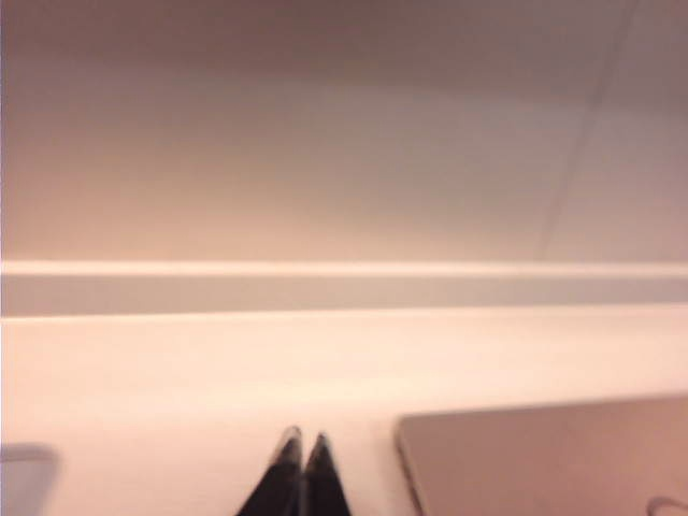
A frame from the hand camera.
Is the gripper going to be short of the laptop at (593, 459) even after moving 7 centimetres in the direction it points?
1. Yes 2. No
1. Yes
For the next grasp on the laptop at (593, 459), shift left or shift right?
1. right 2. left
1. right
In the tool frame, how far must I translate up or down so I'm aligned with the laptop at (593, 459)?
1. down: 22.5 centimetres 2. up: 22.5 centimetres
1. down: 22.5 centimetres
